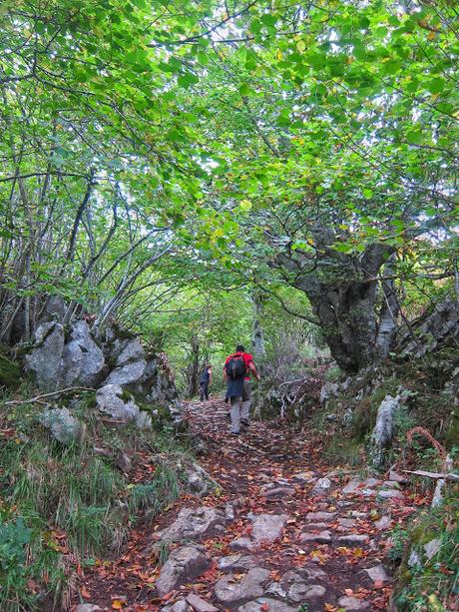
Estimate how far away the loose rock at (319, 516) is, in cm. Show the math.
Edge pixels: (305, 517), (335, 517)
True size ≈ 36.2 cm
Size in pixels = 335 - 305 = 30 px
Focal length ≈ 430 px
Distance from the camera = focal length × true size / size in pixels = 430 × 36.2 / 30 = 518.9 cm
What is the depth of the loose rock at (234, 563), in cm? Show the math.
Edge pixels: (217, 564), (257, 562)
True size ≈ 39.8 cm
Size in pixels = √((257 - 217)² + (564 - 562)²) = 40 px
Distance from the camera = focal length × true size / size in pixels = 430 × 39.8 / 40 = 427.9 cm
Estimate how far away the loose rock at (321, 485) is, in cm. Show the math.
Edge pixels: (313, 486), (331, 486)
True size ≈ 25.6 cm
Size in pixels = 331 - 313 = 18 px
Distance from the camera = focal length × true size / size in pixels = 430 × 25.6 / 18 = 611.6 cm
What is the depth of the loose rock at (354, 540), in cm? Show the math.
Edge pixels: (337, 540), (368, 540)
True size ≈ 32.7 cm
Size in pixels = 368 - 337 = 31 px
Distance from the camera = focal length × true size / size in pixels = 430 × 32.7 / 31 = 453.6 cm
